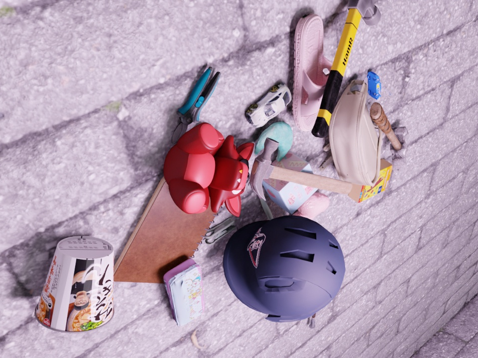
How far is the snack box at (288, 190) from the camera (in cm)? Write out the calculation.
Edge pixels: (271, 200), (308, 163)
True size parallel to the image plane ≈ 11.8 cm
Apparent size = √((308 − 271)² + (200 − 163)²) = 52 px
Focal length ≈ 460 px
Depth = focal length × true size / apparent size = 460 × 11.8 / 52 = 104.4 cm
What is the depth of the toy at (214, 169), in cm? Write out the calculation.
Edge pixels: (201, 122), (201, 213)
True size parallel to the image plane ≈ 16.6 cm
Apparent size = 213 − 122 = 91 px
Depth = focal length × true size / apparent size = 460 × 16.6 / 91 = 83.9 cm
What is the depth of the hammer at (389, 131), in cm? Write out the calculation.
Edge pixels: (374, 102), (403, 165)
True size parallel to the image plane ≈ 17.6 cm
Apparent size = √((403 − 374)² + (165 − 102)²) = 69 px
Depth = focal length × true size / apparent size = 460 × 17.6 / 69 = 117.3 cm
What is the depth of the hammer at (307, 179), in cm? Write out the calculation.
Edge pixels: (264, 144), (349, 193)
True size parallel to the image plane ≈ 21.2 cm
Apparent size = √((349 − 264)² + (193 − 144)²) = 98 px
Depth = focal length × true size / apparent size = 460 × 21.2 / 98 = 99.5 cm
